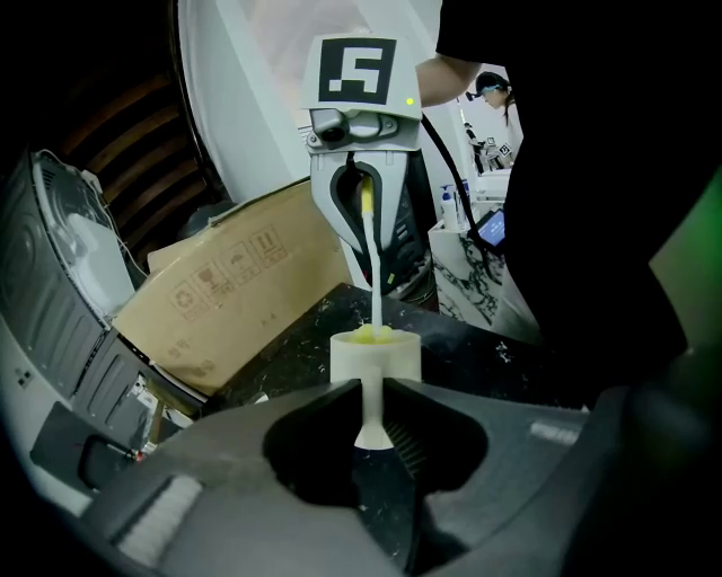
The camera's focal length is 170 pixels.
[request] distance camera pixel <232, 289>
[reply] 10.7 in.
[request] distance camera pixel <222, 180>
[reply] 51.4 in.
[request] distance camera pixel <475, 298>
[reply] 26.2 in.
